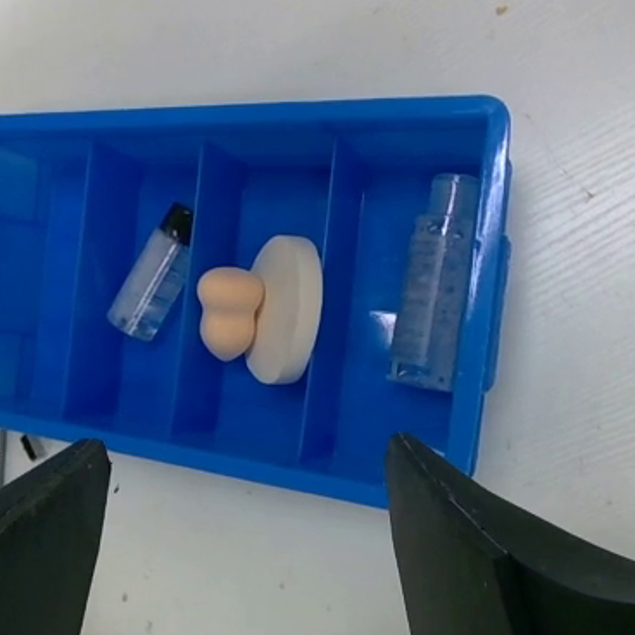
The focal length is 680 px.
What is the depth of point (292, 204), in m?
0.438
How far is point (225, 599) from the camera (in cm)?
45.5
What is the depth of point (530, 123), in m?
0.385
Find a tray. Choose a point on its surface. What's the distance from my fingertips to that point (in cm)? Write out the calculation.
Where the fingertips would meet: at (245, 448), depth ≈ 14.9 cm
Tray: at (61, 201), depth ≈ 51.2 cm
Ahead = object depth − fingertip depth = 51.2 − 14.9 = 36.3 cm
Right of the fingertips ≈ -15.1 cm
Down from the fingertips ≈ -13.9 cm
Total distance = √(ahead² + right² + down²) = √(36.3² + (-15.1)² + (-13.9)²) = 41.7 cm
